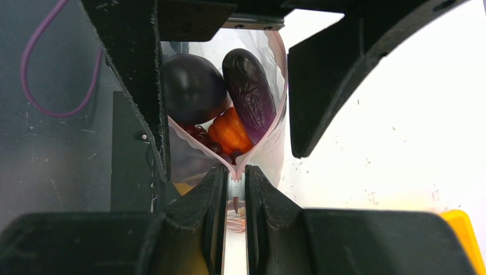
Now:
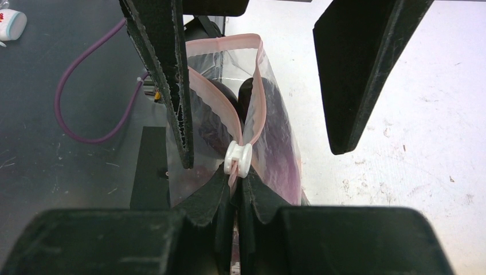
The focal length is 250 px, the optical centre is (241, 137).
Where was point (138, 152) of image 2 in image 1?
[112, 118]
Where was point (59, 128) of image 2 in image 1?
[23, 97]
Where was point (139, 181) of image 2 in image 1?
[117, 145]
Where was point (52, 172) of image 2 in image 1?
[26, 141]
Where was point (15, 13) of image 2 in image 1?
out of view
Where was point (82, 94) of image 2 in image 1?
[41, 58]
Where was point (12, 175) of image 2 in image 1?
out of view
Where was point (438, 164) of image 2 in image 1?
[385, 116]
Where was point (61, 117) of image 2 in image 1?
[22, 84]
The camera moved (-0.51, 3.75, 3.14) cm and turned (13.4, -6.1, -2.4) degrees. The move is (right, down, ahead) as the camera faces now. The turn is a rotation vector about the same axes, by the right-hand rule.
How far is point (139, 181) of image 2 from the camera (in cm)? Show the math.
Match in image 1: (117, 145)
Lens distortion: small
Corrected for the turn = (117, 145) rotated by (-13.4, 6.1, 2.4) degrees = (144, 199)
Shift in y = 199 - 181 = 18 px
Pixels from centre = 199 - 137 = 62 px
Depth = (focal length × move down - pixels from centre × move ahead) / shift = (250 × 3.75 - 62 × 3.14) / 18 = (937.5 - 194.68) / 18 = 742.82 / 18 = 41.3 cm
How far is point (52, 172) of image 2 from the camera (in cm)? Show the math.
Match in image 1: (26, 141)
Lens distortion: small
Corrected for the turn = (26, 141) rotated by (-13.4, 6.1, 2.4) degrees = (63, 190)
Shift in y = 190 - 172 = 18 px
Pixels from centre = 190 - 137 = 53 px
Depth = (focal length × move down - pixels from centre × move ahead) / shift = (250 × 3.75 - 53 × 3.14) / 18 = (937.5 - 166.42) / 18 = 771.08 / 18 = 42.8 cm
